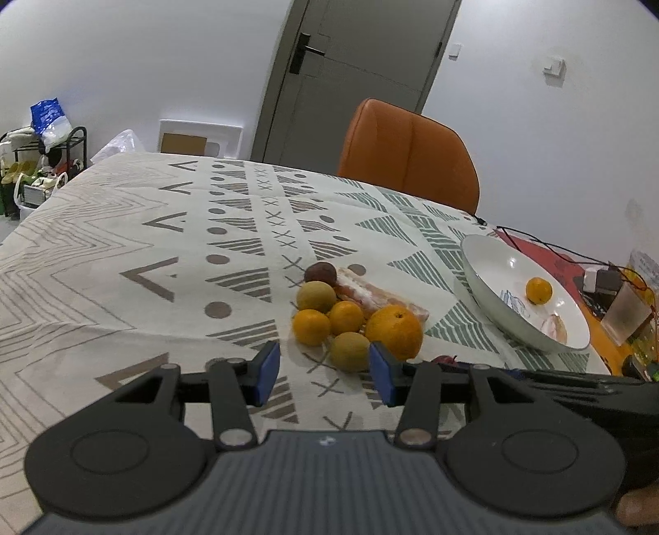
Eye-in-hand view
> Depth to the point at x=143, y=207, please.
Looks like 10.7 in.
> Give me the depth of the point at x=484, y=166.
Roughly 45.5 in.
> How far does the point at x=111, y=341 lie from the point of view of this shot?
Its depth is about 5.9 in.
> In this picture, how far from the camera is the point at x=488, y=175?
About 44.7 in from the camera.
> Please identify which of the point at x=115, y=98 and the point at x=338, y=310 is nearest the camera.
The point at x=338, y=310 is nearer the lens.
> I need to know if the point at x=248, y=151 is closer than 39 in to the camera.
no
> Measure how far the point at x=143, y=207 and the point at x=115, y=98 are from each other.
Estimated: 59.5 in.
